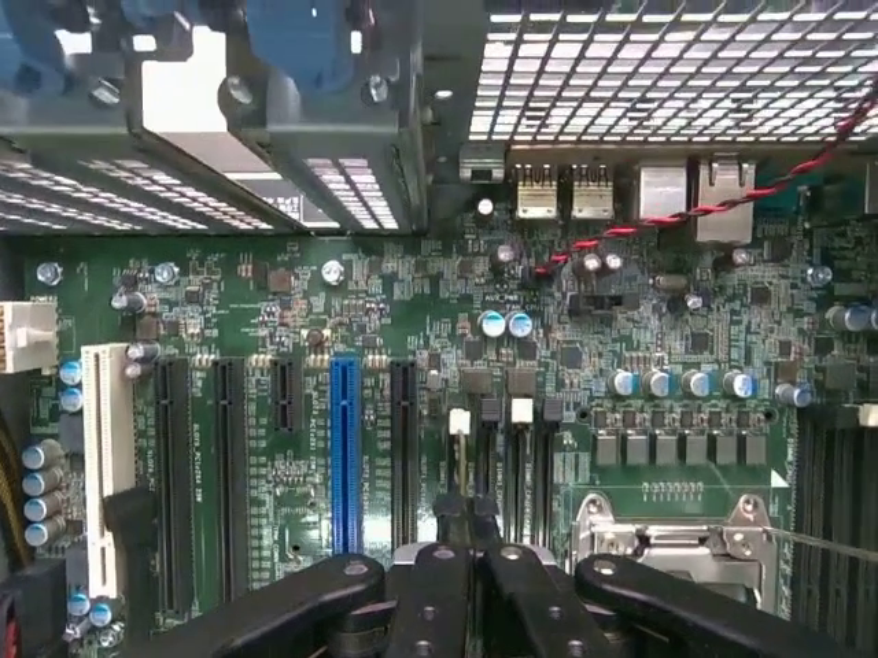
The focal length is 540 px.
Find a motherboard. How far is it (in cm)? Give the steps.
Position in the image: (306, 387)
Endpoints: (63, 446), (868, 392)
Span in pixels = √((868 − 63)² + (446 − 392)²) = 807 px
Actual span ≈ 28.4 cm
Distance from the camera = focal length × actual span ÷ span in pixels = 540 × 28.4 ÷ 807 = 19.0 cm
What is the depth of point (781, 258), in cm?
19.0
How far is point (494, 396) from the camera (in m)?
0.19
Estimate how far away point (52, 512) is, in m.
0.19
